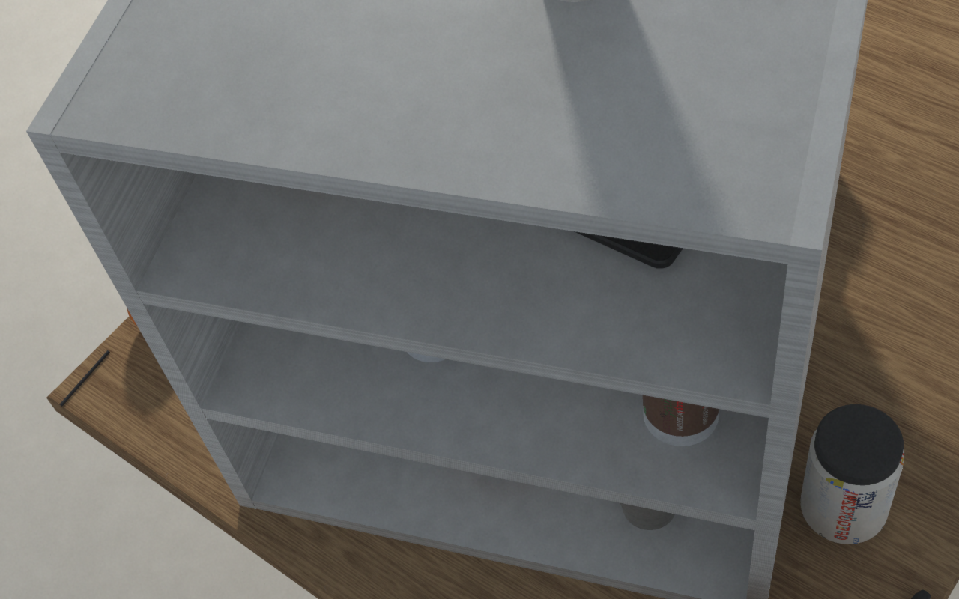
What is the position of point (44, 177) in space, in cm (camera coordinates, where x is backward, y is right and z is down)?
(-253.8, -82.9, -23.2)

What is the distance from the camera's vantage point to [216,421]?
43.08 inches

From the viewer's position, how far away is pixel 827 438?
1.049 metres

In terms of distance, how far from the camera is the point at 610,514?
3.758 ft

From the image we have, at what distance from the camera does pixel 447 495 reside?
1174 millimetres

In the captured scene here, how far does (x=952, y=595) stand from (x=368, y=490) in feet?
3.445

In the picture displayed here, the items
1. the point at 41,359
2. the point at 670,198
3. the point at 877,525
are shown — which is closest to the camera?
the point at 670,198

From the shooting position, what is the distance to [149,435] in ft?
4.151

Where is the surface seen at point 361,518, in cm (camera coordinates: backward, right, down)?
(-117.0, -10.4, 19.3)

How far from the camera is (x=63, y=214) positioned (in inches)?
97.53

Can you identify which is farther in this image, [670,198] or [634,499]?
[634,499]

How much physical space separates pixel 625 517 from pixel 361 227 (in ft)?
1.228

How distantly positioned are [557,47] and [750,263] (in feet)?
0.674

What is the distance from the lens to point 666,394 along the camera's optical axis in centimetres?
84.8

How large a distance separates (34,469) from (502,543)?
126.0 centimetres

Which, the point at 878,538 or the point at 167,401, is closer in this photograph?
the point at 878,538

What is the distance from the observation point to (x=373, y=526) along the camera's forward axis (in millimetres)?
1164
